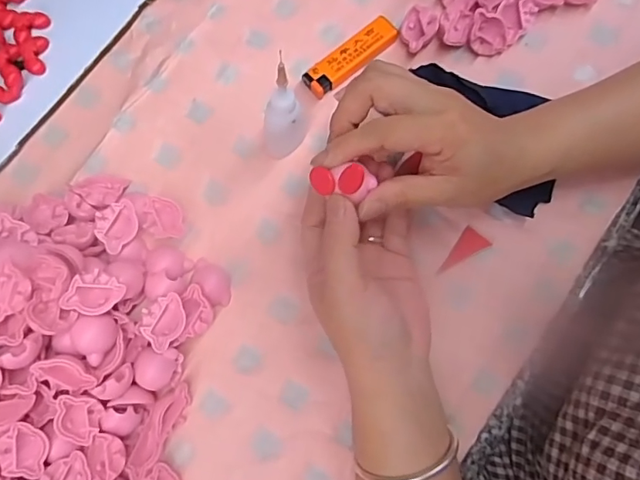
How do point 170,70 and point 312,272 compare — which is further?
point 170,70

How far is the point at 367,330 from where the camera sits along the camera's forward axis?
27.5cm

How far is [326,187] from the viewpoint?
283 mm

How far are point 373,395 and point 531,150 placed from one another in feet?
0.56

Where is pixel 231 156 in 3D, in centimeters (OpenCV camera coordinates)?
(-6.6, -6.3, 37.1)

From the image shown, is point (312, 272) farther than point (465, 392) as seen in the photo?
No

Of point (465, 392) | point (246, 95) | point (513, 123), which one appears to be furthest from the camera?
point (246, 95)

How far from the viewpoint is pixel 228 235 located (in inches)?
14.25

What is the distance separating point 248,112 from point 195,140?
4.6 cm

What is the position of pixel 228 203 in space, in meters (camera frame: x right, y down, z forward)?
(-0.068, -0.027, 0.366)

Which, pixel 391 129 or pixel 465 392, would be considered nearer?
pixel 391 129

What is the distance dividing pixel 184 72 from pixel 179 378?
0.761 ft

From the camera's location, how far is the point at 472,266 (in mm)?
360

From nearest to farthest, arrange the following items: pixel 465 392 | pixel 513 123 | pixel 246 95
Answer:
1. pixel 513 123
2. pixel 465 392
3. pixel 246 95

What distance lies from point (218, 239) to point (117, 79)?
155 mm

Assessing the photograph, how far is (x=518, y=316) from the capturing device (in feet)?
1.17

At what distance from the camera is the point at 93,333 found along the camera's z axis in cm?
30.6

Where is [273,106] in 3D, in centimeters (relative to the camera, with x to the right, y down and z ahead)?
(-3.1, -8.8, 32.3)

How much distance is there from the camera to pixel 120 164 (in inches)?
14.63

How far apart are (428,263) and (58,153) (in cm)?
29.0

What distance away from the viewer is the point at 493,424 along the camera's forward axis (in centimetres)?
34.4

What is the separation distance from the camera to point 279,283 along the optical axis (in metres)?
0.35

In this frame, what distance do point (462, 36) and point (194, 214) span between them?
24.8cm
